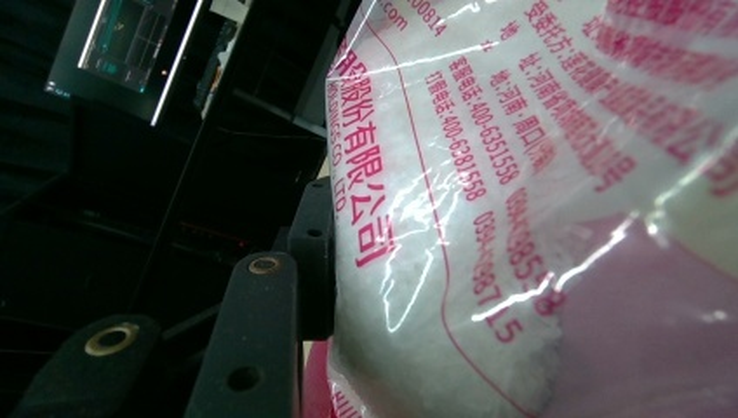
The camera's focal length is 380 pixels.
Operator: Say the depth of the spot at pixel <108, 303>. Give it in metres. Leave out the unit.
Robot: 1.33
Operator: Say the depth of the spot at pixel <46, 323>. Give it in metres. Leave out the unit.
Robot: 1.25
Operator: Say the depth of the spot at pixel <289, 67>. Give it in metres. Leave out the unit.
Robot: 1.68
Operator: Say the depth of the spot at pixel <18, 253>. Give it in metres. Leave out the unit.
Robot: 1.24
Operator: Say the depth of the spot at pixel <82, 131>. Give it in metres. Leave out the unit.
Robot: 1.43
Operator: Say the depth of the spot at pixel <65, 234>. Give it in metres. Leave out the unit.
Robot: 1.29
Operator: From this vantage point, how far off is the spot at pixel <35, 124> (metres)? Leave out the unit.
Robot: 1.61
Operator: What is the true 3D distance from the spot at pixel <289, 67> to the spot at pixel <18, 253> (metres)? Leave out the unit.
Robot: 1.20
